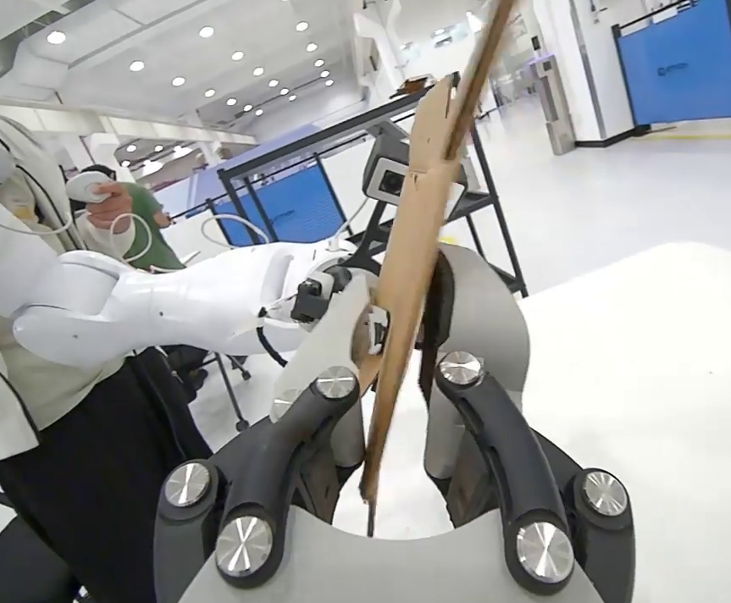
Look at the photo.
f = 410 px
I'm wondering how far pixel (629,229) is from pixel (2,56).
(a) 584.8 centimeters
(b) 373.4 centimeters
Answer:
a
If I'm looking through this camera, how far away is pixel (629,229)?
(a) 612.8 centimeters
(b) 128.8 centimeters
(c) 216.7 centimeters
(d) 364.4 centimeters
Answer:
c
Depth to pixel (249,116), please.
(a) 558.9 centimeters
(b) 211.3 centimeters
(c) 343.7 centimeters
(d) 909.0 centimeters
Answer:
a
